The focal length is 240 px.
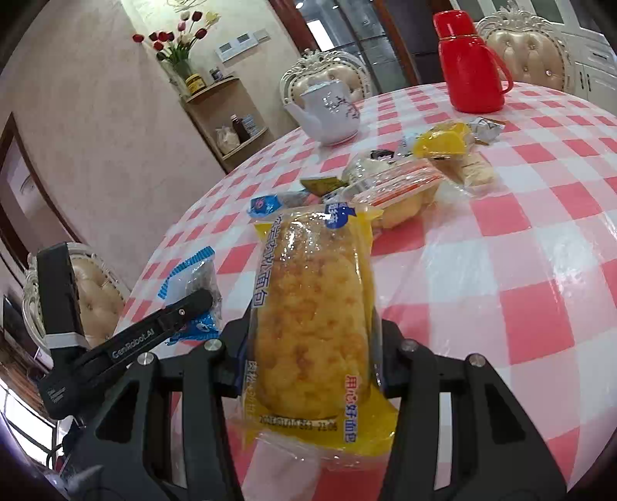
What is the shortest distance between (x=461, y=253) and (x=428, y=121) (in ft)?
1.20

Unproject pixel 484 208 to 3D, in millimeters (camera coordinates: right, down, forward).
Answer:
(171, -32, 187)

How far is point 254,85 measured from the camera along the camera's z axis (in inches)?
45.03

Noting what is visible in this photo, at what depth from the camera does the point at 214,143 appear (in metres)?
1.04

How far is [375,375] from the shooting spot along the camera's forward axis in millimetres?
70

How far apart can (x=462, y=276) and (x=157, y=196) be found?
1.23 m

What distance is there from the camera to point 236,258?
1.078ft

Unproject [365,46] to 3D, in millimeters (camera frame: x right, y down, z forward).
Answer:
(389, -1400, 1243)

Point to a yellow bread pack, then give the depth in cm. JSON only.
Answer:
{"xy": [312, 320], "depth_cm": 8.1}

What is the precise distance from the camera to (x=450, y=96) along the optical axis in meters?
0.38

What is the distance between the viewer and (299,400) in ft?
0.22

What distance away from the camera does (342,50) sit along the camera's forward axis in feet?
4.01

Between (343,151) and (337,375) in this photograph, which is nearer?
(337,375)

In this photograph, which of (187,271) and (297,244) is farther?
(187,271)

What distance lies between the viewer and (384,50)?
50.69 inches

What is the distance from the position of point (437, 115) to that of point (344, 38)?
1379 millimetres

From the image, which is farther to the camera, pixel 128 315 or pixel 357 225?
pixel 128 315

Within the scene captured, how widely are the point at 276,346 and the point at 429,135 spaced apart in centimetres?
27.0
